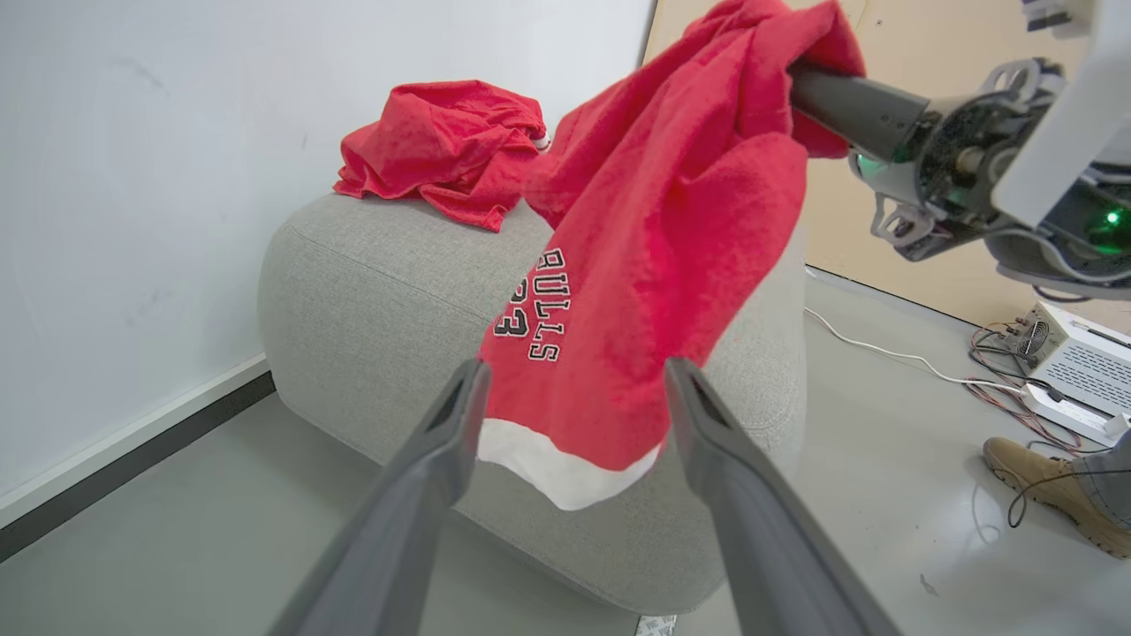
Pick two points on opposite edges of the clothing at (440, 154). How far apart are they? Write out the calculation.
True size ≈ 12.6 cm
Edges: (429, 202), (459, 81)
Apparent size = √((459 − 429)² + (202 − 81)²) = 125 px
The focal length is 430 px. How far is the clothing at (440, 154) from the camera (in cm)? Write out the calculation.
Depth = focal length × true size ÷ apparent size = 430 × 12.6 ÷ 125 = 43.3 cm
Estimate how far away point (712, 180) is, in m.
0.15
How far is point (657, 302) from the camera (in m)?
0.15
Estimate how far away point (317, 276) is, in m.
0.40
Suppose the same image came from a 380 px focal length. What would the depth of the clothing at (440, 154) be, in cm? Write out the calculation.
Depth = focal length × true size ÷ apparent size = 380 × 12.6 ÷ 125 = 38.3 cm
